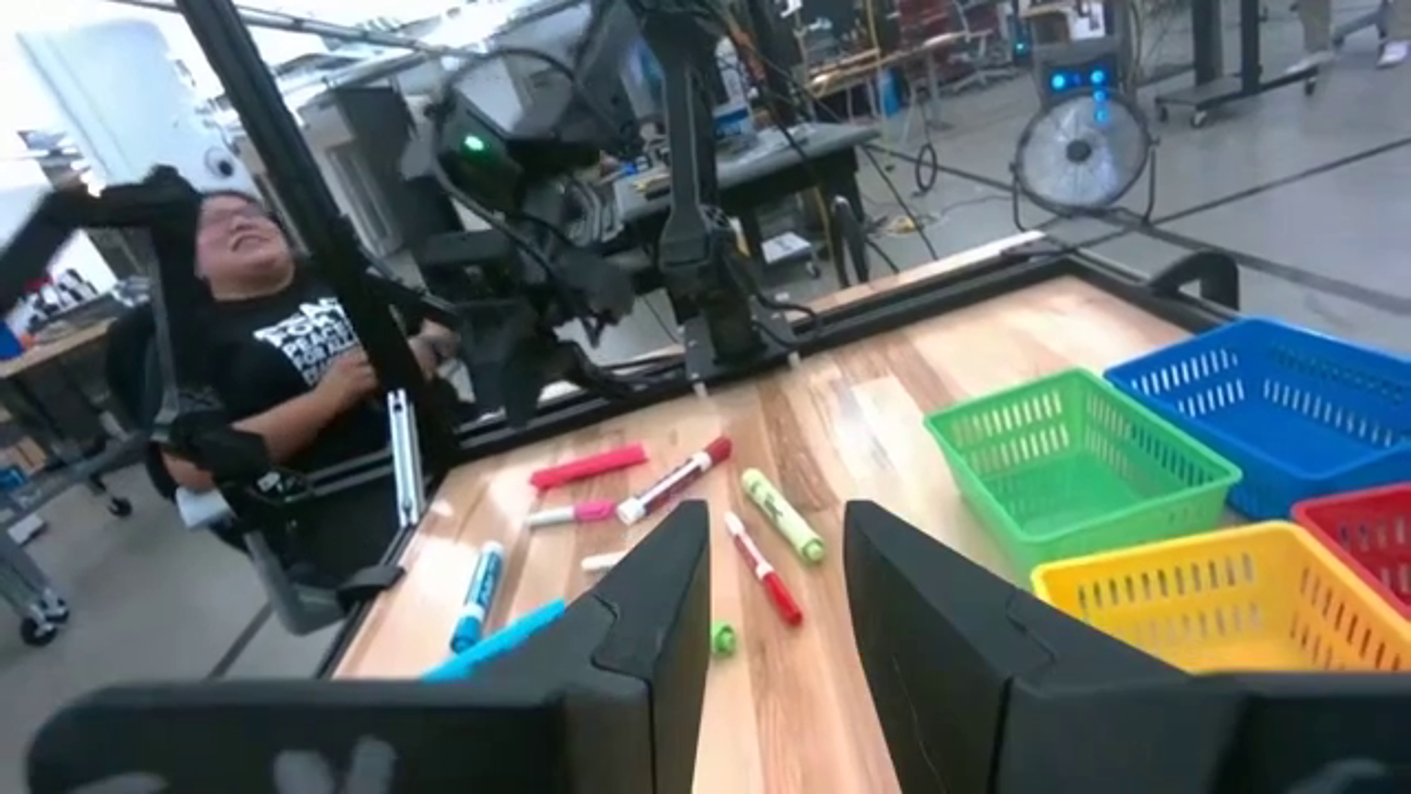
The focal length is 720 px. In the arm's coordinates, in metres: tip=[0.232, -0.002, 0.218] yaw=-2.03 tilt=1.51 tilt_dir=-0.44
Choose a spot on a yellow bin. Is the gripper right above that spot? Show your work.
Yellow bin: pixel (1231, 598)
Going straight down, the gripper lands: below the picture
Offset right in the picture ≈ 0.180 m
Offset up in the picture ≈ 0.165 m
Picture right, in the arm's axes = (cos(yaw), sin(yaw)) = (cos(-2.03), sin(-2.03)) = (-0.443, -0.896)
Picture up, in the arm's axes = (-sin(yaw), cos(yaw)) = (0.896, -0.443)
Move = offset right · picture right + offset up · picture up = 0.180 · (-0.443, -0.896) + 0.165 · (0.896, -0.443) = (0.068, -0.234) m
New position = tip + move = (0.232, -0.002) + (0.068, -0.234) = (0.300, -0.236) m
Length of the move = √(0.068² + (-0.234)²) = 0.244 m
Lined up (within 0.02 m)? 0.244 ≥ 0.02, so no
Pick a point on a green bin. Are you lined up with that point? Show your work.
Green bin: pixel (1085, 481)
Going straight down, the gripper lands: below the picture
Offset right in the picture ≈ 0.179 m
Offset up in the picture ≈ 0.305 m
Picture right, in the arm's axes = (cos(yaw), sin(yaw)) = (cos(-2.03), sin(-2.03)) = (-0.443, -0.896)
Picture up, in the arm's axes = (-sin(yaw), cos(yaw)) = (0.896, -0.443)
Move = offset right · picture right + offset up · picture up = 0.179 · (-0.443, -0.896) + 0.305 · (0.896, -0.443) = (0.194, -0.295) m
New position = tip + move = (0.232, -0.002) + (0.194, -0.295) = (0.426, -0.297) m
Length of the move = √(0.194² + (-0.295)²) = 0.353 m
Lined up (within 0.02 m)? 0.353 ≥ 0.02, so no
